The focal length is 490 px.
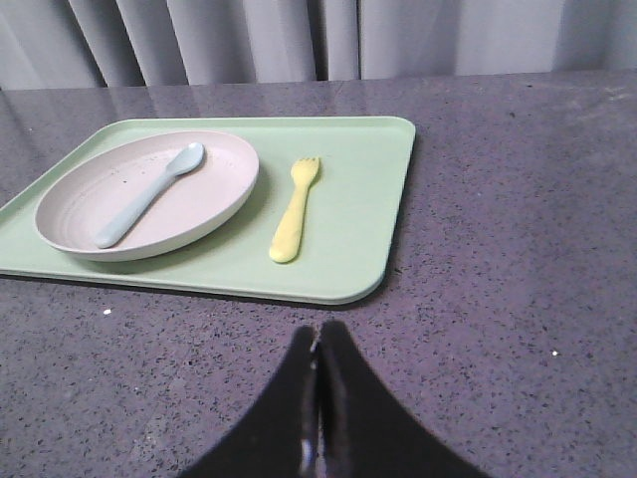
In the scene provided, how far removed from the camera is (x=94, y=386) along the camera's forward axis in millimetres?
307

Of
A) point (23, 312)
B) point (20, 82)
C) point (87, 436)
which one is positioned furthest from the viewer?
point (20, 82)

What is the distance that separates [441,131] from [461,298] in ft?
0.757

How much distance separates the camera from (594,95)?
1.691ft

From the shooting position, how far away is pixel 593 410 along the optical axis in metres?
0.250

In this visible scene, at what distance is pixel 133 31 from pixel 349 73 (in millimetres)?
319

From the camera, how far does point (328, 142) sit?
51.0cm

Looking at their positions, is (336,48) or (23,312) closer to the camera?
(23,312)

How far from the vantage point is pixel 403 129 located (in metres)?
0.500

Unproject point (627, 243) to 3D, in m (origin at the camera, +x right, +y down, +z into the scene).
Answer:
(0.214, 0.011, 0.340)

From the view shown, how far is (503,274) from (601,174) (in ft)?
0.493

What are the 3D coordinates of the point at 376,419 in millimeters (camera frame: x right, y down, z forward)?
(9, 29, 73)

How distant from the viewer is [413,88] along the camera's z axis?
1.955 ft

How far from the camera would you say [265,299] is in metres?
0.346

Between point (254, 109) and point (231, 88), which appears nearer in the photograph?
point (254, 109)

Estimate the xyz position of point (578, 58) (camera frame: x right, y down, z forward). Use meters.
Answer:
(0.306, -0.197, 0.574)

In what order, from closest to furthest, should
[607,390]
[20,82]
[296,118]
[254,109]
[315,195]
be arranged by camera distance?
[607,390], [315,195], [296,118], [254,109], [20,82]

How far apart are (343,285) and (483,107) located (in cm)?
30.0

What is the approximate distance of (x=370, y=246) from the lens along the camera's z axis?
1.217ft

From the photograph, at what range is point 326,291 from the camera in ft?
1.110

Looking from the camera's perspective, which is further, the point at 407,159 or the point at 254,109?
the point at 254,109

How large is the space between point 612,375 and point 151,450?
250 mm

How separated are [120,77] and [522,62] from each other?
0.578 m
